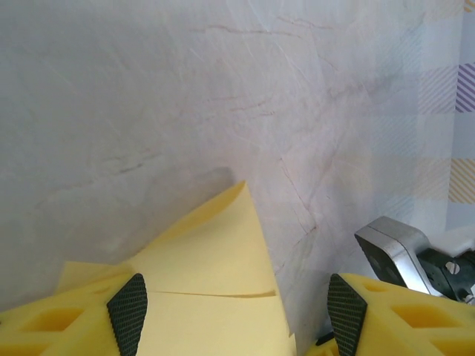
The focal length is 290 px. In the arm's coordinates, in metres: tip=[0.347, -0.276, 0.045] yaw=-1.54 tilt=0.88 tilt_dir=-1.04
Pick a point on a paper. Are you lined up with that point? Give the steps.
Paper: pixel (215, 267)
Going straight down, the gripper lands at: (185, 268)
Gap right in the picture ≈ 0.015 m
Gap up in the picture ≈ -0.003 m
Picture right, in the arm's axes = (cos(yaw), sin(yaw)) = (cos(-1.54), sin(-1.54)) = (0.031, -1.000)
Picture up, in the arm's axes = (-sin(yaw), cos(yaw)) = (1.000, 0.031)
Move = gap right × picture right + gap up × picture up = 0.015 × (0.031, -1.000) + (-0.003) × (1.000, 0.031) = (-0.003, -0.015) m
Target = tip + move = (0.347, -0.276) + (-0.003, -0.015) = (0.344, -0.291) m
Length of the move = √((-0.003)² + (-0.015)²) = 0.015 m
Lined up (within 0.02 m)? 0.015 < 0.02, so yes
